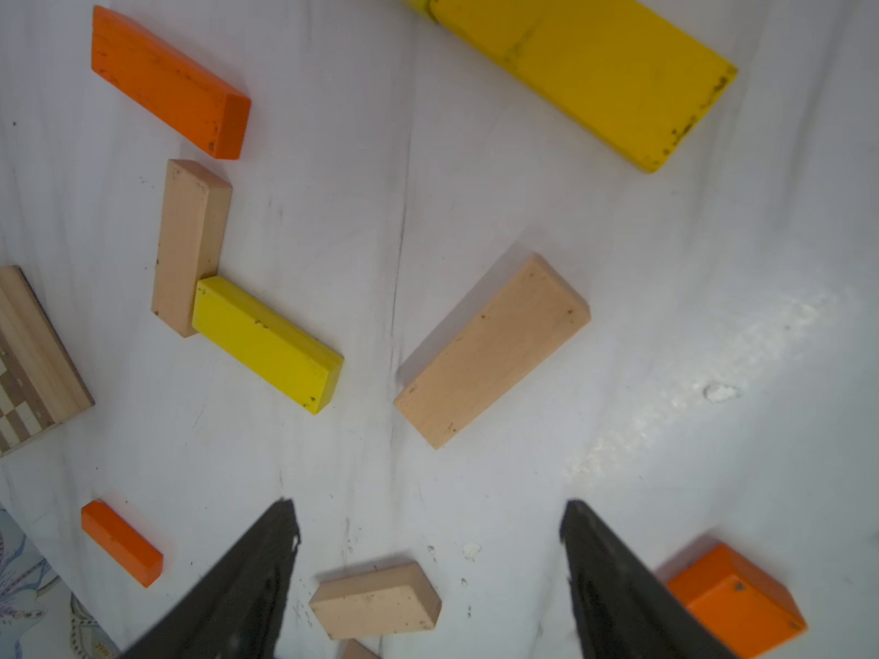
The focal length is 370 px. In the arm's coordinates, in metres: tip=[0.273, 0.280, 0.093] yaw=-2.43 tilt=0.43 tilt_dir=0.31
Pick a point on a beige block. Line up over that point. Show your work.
Beige block: pixel (493, 350)
Going straight down, the gripper lands at: (491, 399)
Error right in the image ~ -0.001 m
Error up in the image ~ 0.021 m
Image right, in the arm's axes = (cos(yaw), sin(yaw)) = (cos(-2.43), sin(-2.43)) = (-0.757, -0.653)
Image up, in the arm's axes = (-sin(yaw), cos(yaw)) = (0.653, -0.757)
Move = error right * image right + error up * image up = -0.001 * (-0.757, -0.653) + 0.021 * (0.653, -0.757) = (0.014, -0.015) m
Target = tip + move = (0.273, 0.280) + (0.014, -0.015) = (0.287, 0.265) m
Distance to move = sqrt(0.014**2 + (-0.015)**2) = 0.021 m
Already lined up (within 0.02 m)? 0.021 >= 0.02, so no
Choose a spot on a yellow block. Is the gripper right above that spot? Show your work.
Yellow block: pixel (266, 341)
Going straight down, the gripper lands at: (491, 399)
Error right in the image ~ -0.120 m
Error up in the image ~ 0.007 m
Image right, in the arm's axes = (cos(yaw), sin(yaw)) = (cos(-2.43), sin(-2.43)) = (-0.757, -0.653)
Image up, in the arm's axes = (-sin(yaw), cos(yaw)) = (0.653, -0.757)
Move = error right * image right + error up * image up = -0.120 * (-0.757, -0.653) + 0.007 * (0.653, -0.757) = (0.095, 0.073) m
Target = tip + move = (0.273, 0.280) + (0.095, 0.073) = (0.368, 0.353) m
Distance to move = sqrt(0.095**2 + 0.073**2) = 0.120 m
Lined up (within 0.02 m)? 0.120 >= 0.02, so no
